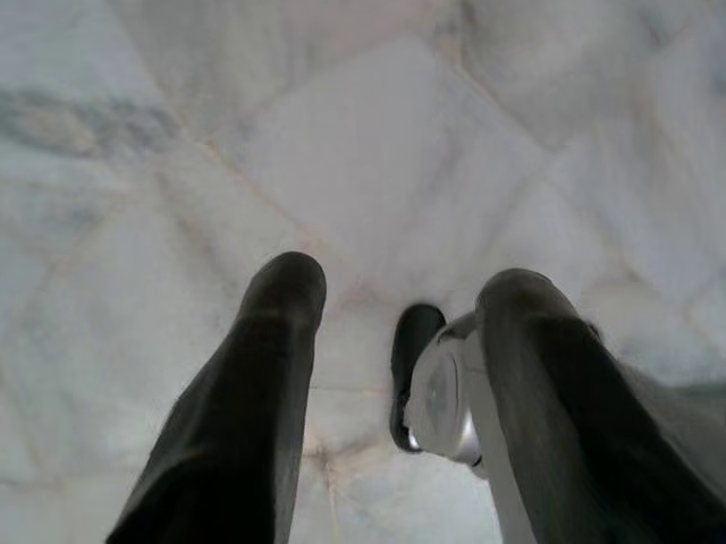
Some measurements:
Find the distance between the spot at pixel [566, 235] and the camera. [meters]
0.607 meters
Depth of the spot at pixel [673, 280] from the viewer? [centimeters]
61.3 centimeters
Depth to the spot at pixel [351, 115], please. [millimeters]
589 millimeters
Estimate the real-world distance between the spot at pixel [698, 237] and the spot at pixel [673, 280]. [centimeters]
6.6 centimeters
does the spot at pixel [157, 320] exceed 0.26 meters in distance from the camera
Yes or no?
yes
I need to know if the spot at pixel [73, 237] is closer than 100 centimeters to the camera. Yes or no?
yes
